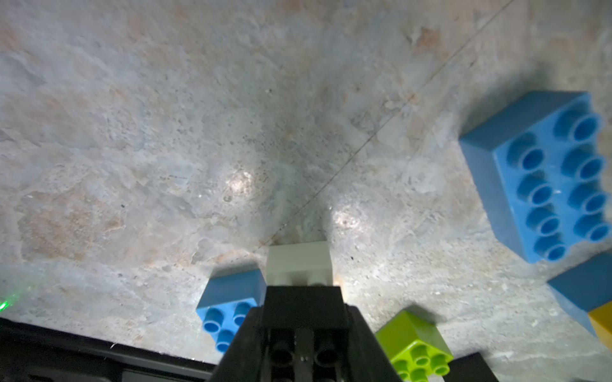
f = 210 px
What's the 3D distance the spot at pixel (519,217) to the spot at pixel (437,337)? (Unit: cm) about 8.8 cm
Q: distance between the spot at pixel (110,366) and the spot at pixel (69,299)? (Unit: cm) about 5.7 cm
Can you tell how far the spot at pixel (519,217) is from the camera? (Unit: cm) about 8.8 cm
